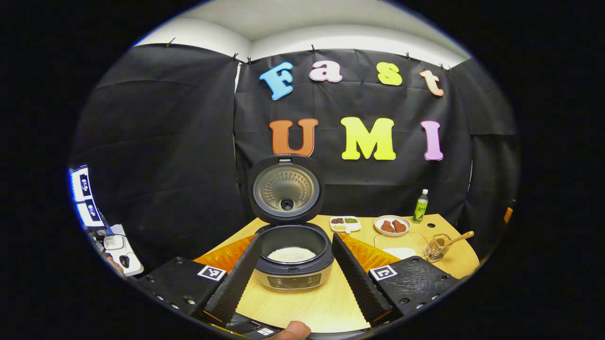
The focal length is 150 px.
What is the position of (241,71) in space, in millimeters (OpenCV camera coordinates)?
(-501, -945, 909)

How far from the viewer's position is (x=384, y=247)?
1.543 ft

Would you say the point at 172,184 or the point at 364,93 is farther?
the point at 364,93

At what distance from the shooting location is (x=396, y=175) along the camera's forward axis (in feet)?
2.655

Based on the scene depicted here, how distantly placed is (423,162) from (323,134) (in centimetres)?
70.5

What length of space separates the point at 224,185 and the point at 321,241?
2.647 ft

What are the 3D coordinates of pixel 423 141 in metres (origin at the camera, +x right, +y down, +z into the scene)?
(0.788, -0.222, 0.720)

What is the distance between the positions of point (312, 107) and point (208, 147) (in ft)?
2.390

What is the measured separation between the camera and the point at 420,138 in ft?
2.373

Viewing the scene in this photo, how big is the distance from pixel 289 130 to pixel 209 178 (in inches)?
24.81

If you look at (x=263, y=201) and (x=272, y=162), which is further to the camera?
(x=263, y=201)

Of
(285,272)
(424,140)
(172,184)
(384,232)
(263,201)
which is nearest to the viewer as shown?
(285,272)

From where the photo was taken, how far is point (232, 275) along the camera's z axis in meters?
0.067

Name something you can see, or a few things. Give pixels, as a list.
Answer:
- rice cooker [293,255]

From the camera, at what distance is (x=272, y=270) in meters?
0.249

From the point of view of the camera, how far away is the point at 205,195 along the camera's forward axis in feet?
2.643

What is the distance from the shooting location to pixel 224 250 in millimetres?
103

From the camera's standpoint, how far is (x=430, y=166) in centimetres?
73.2
